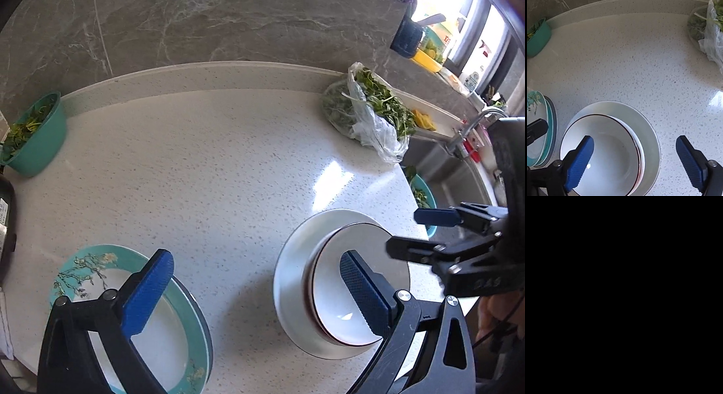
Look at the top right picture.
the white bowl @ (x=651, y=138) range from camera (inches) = 5.9
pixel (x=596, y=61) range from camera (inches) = 12.1
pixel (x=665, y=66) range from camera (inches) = 9.7
